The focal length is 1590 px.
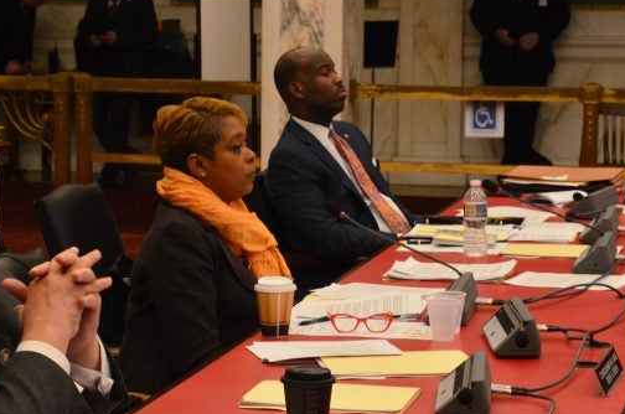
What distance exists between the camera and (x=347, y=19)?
9.40 meters

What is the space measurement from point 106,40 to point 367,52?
2.41m

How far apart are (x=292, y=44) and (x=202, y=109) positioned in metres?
4.73

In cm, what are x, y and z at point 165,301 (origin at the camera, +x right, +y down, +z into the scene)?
(-38, 25, 417)

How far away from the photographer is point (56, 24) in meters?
13.3

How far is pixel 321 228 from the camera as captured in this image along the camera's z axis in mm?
5785

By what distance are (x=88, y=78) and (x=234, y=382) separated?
7314mm

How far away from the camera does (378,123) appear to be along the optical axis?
12617mm

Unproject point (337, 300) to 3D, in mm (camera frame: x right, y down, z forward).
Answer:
(67, 247, 4207)

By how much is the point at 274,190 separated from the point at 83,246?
4.25 ft

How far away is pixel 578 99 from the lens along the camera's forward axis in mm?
9743

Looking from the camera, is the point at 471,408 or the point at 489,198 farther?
the point at 489,198

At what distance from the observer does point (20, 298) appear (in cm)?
305

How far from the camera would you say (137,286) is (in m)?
4.27

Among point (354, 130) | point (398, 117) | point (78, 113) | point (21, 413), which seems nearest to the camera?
point (21, 413)

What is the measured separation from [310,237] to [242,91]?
4.35m

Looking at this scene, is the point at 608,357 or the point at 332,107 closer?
the point at 608,357

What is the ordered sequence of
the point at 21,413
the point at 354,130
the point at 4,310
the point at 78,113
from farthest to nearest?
the point at 78,113
the point at 354,130
the point at 4,310
the point at 21,413

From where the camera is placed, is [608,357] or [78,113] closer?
[608,357]

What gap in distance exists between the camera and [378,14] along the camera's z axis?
12.6 metres

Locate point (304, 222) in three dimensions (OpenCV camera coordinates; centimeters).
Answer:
(-3, 6, 581)

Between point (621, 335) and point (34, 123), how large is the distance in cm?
759

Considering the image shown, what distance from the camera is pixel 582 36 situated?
12.2 metres
